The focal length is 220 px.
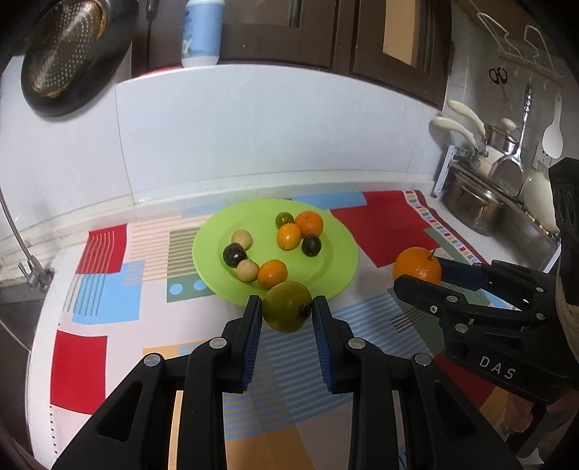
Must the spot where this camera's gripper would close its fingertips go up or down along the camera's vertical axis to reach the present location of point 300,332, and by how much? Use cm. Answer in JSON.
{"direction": "down", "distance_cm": 5.4}

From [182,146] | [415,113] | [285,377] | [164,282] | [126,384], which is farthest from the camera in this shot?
[415,113]

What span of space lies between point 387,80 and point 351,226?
362 millimetres

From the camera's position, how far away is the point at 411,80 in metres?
0.370

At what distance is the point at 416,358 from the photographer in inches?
2.45

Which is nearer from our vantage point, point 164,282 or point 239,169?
point 164,282

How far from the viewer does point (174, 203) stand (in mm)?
322

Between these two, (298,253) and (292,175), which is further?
(292,175)

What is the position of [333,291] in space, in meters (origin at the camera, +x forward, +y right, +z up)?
(0.236, 0.051, -0.051)

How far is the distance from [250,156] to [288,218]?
122mm

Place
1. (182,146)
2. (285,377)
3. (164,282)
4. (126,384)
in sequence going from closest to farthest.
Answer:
1. (126,384)
2. (285,377)
3. (164,282)
4. (182,146)

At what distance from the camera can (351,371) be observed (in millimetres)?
66

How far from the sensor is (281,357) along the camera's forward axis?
19.1cm

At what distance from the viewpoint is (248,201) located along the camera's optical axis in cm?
36.0

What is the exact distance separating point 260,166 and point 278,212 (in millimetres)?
83

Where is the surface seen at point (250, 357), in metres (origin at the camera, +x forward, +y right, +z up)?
(0.076, -0.014, -0.042)

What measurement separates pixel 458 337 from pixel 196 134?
36.2 cm

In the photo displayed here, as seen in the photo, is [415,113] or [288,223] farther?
[415,113]

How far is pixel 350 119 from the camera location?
34.4 cm

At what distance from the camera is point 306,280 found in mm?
264

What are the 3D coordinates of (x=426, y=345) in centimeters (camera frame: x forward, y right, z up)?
(20.0, 16.0, -11.6)

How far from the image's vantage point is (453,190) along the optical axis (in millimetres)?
449

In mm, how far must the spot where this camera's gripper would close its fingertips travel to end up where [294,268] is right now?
147

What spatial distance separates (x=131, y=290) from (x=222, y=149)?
24.2 cm

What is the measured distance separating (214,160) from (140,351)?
28.6 centimetres

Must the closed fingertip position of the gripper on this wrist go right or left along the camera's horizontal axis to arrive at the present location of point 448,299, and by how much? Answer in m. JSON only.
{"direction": "right", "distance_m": 0.094}

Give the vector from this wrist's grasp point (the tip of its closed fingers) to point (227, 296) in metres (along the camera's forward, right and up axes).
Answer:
(0.087, -0.061, -0.018)
